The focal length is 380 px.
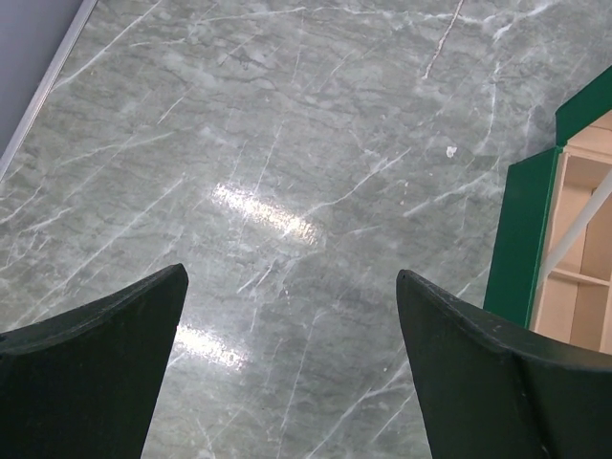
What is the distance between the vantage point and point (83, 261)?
0.983 ft

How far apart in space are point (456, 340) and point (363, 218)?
0.22 metres

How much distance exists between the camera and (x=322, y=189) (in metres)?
0.31

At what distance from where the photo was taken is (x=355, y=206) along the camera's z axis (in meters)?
0.31

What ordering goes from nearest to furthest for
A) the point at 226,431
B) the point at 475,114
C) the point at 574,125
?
the point at 574,125
the point at 226,431
the point at 475,114

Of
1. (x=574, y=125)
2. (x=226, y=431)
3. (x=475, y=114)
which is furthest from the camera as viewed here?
(x=475, y=114)

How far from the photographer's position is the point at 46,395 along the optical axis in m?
0.07

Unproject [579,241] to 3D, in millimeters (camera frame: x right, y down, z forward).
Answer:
(231, 8, 312)

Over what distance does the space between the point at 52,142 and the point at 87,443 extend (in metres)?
0.30

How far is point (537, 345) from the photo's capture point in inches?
2.95

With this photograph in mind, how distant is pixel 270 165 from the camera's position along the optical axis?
31.0 cm

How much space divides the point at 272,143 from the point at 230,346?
168 millimetres

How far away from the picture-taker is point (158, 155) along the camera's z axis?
0.31 metres

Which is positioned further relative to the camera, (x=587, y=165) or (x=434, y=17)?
(x=434, y=17)

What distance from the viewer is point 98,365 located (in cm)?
8.8

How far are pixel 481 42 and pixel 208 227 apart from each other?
283 millimetres

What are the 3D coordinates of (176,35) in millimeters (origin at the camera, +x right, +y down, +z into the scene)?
(-109, -166, 314)

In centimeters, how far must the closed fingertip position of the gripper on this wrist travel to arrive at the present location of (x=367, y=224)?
17.2

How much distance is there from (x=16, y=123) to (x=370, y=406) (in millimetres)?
379

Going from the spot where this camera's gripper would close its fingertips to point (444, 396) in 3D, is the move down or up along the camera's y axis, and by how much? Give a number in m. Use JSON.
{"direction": "down", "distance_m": 0.026}

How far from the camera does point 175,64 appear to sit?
0.31 m

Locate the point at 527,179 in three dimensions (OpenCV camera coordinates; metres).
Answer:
(0.172, -0.041, 0.286)

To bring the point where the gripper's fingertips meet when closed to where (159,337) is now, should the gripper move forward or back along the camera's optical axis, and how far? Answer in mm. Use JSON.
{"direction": "back", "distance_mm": 26}

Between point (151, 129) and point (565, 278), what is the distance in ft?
1.20

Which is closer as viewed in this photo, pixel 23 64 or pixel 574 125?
pixel 574 125

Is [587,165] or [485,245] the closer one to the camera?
[587,165]

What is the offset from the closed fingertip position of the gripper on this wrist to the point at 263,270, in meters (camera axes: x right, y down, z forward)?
(-0.028, 0.013, 0.155)
